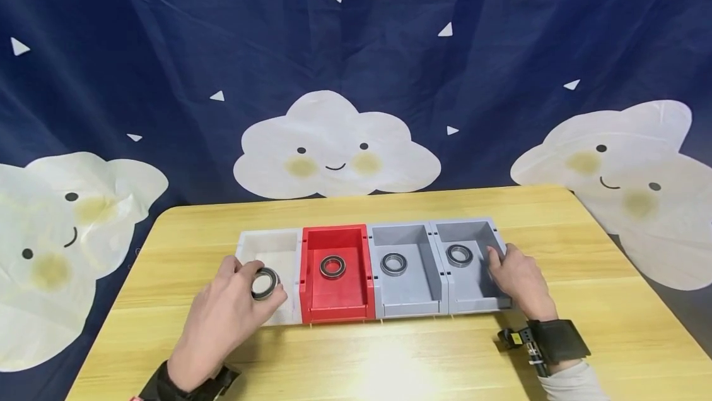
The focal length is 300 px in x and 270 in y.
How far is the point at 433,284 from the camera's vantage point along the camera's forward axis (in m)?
0.570

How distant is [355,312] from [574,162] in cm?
59.3

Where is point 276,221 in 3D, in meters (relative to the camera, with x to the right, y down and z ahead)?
(-0.182, 0.052, 0.677)

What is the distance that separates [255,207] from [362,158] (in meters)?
0.293

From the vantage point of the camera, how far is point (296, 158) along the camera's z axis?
633 mm

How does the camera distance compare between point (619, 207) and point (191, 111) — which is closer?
point (191, 111)

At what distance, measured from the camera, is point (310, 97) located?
534 millimetres

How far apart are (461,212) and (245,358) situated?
0.535 metres

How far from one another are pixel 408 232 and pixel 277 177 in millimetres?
323

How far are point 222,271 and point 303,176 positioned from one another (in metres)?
0.350

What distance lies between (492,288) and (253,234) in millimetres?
464

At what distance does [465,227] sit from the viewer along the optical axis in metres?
0.621

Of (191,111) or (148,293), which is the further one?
(148,293)

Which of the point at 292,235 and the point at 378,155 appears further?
the point at 378,155

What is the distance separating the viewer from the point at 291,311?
0.497 metres

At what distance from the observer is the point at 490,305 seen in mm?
498

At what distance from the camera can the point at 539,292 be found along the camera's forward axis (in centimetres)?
44.3

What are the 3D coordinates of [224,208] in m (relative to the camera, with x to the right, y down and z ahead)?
(-0.319, 0.021, 0.710)

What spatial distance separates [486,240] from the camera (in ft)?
1.933

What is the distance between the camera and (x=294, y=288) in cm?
49.1

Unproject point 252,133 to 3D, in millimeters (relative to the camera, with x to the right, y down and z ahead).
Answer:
(-205, -147, 580)
